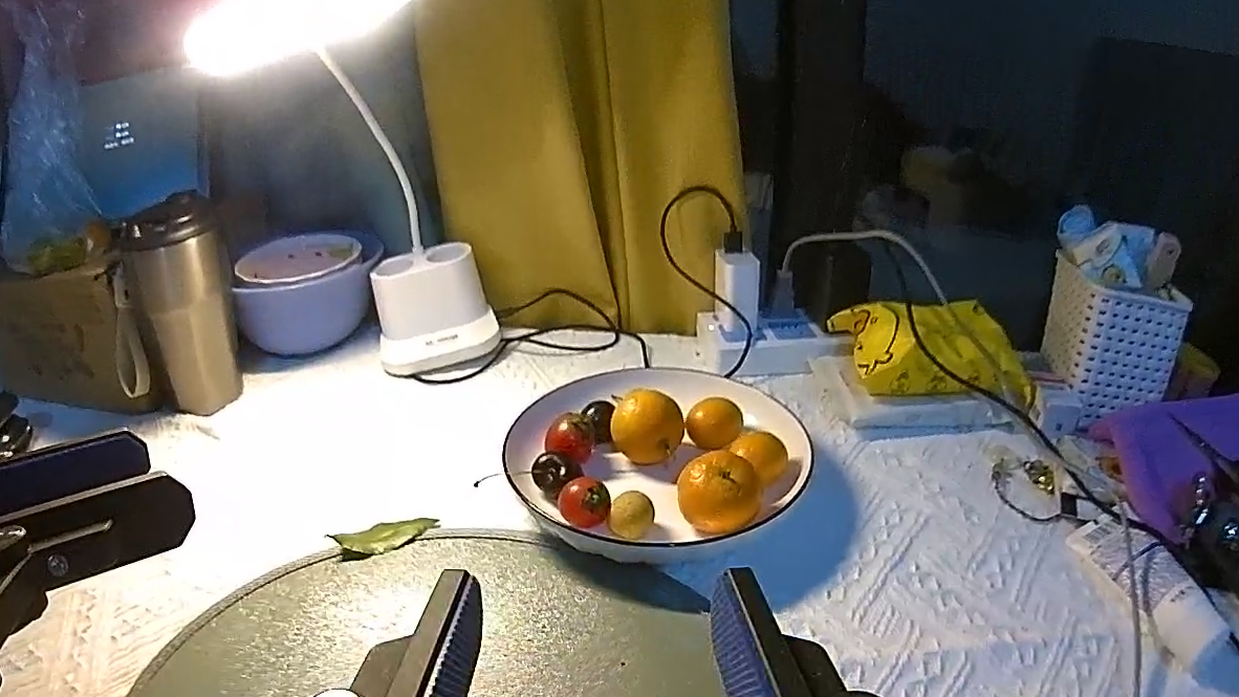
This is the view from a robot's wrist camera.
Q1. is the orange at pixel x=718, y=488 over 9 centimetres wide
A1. no

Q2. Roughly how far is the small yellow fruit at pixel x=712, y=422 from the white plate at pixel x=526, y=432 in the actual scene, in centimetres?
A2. 11.2 centimetres

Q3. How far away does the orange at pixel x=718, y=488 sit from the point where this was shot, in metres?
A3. 0.317 metres

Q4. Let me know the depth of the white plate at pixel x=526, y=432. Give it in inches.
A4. 15.5 inches

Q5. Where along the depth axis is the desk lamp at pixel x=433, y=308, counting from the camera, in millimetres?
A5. 531 millimetres

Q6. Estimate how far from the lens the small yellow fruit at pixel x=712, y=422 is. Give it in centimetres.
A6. 38.7 centimetres

